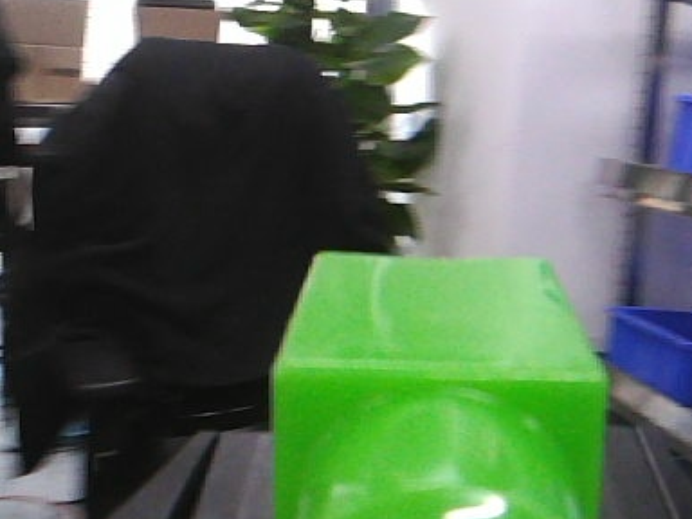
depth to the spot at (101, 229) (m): 1.501
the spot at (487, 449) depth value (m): 0.078
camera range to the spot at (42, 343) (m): 1.466
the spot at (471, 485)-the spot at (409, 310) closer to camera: spot at (471, 485)
